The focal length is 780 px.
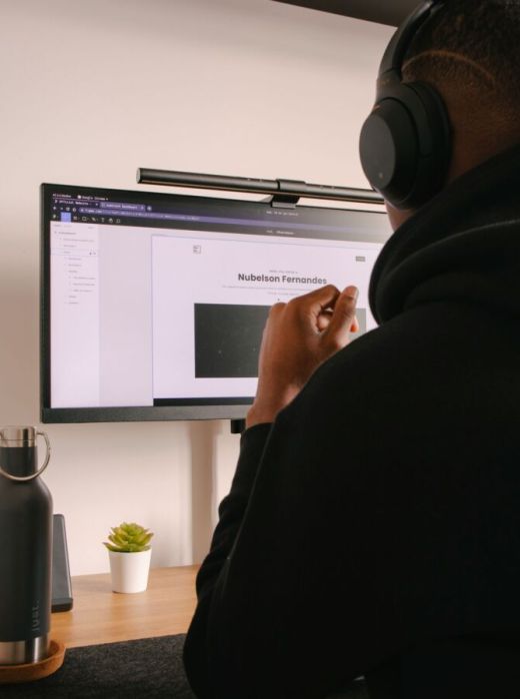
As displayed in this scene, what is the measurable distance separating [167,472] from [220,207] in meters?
0.45

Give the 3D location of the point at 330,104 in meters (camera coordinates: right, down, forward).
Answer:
(0.13, -0.47, 1.48)

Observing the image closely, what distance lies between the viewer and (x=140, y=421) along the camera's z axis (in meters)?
1.19

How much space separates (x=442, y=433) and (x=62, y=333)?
0.77 metres

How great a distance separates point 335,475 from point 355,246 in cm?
91

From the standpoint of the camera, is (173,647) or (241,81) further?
(241,81)

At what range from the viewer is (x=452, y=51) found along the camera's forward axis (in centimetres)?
57

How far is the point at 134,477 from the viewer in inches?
51.0

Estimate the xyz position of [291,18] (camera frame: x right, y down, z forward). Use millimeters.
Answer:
(58, -610, 1438)

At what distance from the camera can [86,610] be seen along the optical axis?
1.05 m

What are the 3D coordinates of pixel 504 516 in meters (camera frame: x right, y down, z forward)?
(0.14, 0.09, 0.44)

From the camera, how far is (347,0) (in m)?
1.44

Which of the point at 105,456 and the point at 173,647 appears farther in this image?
the point at 105,456

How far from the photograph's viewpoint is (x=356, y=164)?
1.50 meters

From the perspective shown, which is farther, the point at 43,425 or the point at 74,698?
the point at 43,425

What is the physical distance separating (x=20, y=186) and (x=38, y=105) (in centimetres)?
13

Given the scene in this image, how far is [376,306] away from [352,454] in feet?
0.53

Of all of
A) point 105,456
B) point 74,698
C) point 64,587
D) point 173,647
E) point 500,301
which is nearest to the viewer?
point 500,301

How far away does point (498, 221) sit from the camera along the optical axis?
1.65ft

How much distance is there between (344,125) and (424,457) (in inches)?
45.7

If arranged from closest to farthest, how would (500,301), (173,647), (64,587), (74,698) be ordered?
(500,301)
(74,698)
(173,647)
(64,587)

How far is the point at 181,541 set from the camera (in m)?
1.33

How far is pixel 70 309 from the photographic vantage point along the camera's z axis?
1.12 m
